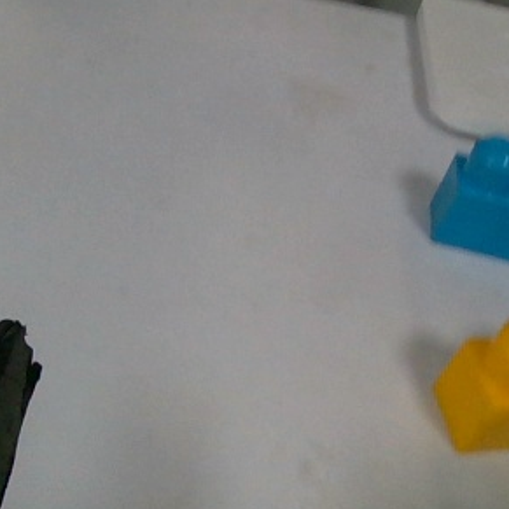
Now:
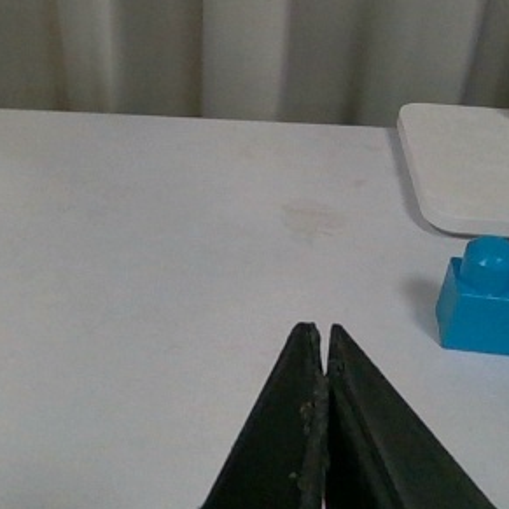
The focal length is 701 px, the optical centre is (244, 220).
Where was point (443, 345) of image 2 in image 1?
[434, 240]
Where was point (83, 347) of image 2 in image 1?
[69, 192]
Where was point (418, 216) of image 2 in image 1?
[426, 110]
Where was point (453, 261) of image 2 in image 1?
[457, 158]
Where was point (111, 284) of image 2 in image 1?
[103, 133]
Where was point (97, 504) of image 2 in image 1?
[70, 346]
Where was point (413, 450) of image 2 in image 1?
on the gripper
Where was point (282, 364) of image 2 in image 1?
on the gripper
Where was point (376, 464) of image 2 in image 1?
on the gripper
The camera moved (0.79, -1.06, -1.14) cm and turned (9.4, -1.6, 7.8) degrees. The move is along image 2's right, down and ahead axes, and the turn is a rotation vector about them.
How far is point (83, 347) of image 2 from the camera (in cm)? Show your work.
Same point in image 1: (69, 192)
Lens distortion: small
Without the rotation = (69, 192) rotated by (-9.4, 1.6, -7.8) degrees = (94, 330)
Shift in y = 330 - 347 = -17 px
Pixels from centre = 330 - 220 = 110 px
Depth = (focal length * move down - pixels from centre * move ahead) / shift = (701 * (-1.06) - 110 * (-1.14)) / (-17) = (-743.06 - (-125.4)) / (-17) = -617.66 / (-17) = 36.3 cm
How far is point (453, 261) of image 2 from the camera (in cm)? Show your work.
Same point in image 1: (457, 158)
Lens distortion: small
Without the rotation = (457, 158) rotated by (-9.4, 1.6, -7.8) degrees = (475, 243)
Shift in x = 475 - 453 = 22 px
Pixels from centre = 475 - 244 = 231 px
Depth = (focal length * move right - pixels from centre * move ahead) / shift = (701 * 0.79 - 231 * (-1.14)) / 22 = (553.79 - (-263.34)) / 22 = 817.13 / 22 = 37.1 cm
